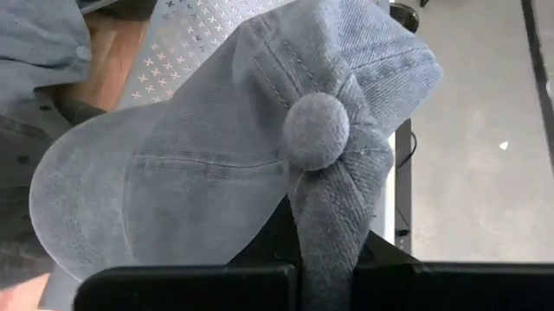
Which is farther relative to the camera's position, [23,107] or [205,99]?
[23,107]

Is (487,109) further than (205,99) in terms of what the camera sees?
Yes

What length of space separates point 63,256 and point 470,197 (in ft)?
4.940

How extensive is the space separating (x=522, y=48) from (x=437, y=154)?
39.14 inches

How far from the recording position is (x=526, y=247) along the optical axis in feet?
4.032

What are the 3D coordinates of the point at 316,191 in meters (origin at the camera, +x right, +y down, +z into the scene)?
(0.008, 0.009, 0.068)

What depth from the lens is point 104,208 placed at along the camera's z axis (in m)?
0.147

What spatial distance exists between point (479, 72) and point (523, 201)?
2.388ft

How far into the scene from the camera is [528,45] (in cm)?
167.9

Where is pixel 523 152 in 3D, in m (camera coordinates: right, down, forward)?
(1.220, -0.018, 1.402)

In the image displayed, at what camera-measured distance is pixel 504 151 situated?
1.391 metres

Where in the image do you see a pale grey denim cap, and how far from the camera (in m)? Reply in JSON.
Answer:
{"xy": [216, 164], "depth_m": 0.125}

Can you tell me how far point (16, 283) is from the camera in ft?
0.854

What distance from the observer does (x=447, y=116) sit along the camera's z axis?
56.11 inches

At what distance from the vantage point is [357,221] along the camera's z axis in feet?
0.215

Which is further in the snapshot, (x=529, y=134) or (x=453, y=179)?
(x=529, y=134)

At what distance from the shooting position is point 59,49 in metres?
0.325

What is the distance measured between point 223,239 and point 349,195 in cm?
7.5
